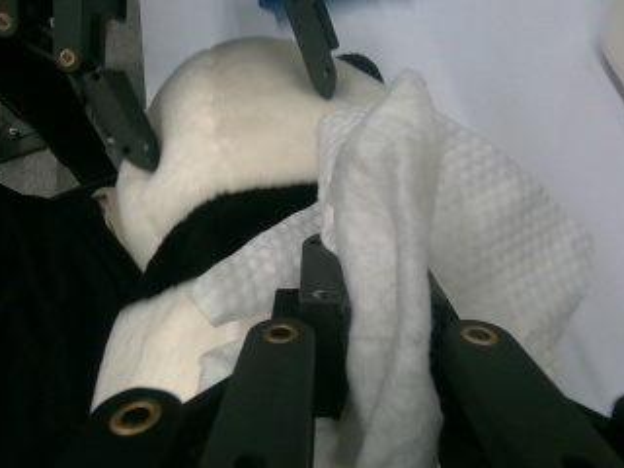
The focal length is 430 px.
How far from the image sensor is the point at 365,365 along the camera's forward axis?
7.9cm

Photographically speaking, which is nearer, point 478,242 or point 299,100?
point 478,242

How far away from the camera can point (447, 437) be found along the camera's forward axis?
6.7cm

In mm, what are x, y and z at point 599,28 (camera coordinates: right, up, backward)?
(191, 137, -279)

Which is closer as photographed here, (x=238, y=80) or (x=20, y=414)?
(x=238, y=80)

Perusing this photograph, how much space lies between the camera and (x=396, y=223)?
0.09m

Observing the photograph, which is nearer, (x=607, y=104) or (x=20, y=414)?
(x=607, y=104)

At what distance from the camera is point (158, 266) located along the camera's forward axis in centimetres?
14.8

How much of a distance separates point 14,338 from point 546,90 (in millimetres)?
411

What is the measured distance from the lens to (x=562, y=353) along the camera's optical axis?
20.2cm

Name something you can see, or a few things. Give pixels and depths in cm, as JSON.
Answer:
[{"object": "white textured wipe", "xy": [484, 254], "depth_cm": 11.5}]

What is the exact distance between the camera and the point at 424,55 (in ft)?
0.97

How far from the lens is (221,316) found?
0.11 metres

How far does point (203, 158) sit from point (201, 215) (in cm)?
2.2

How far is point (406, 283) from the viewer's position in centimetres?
8.0

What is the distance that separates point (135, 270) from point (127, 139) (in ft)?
0.82

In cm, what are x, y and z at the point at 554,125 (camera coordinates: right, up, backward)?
(14.7, 6.6, -25.5)
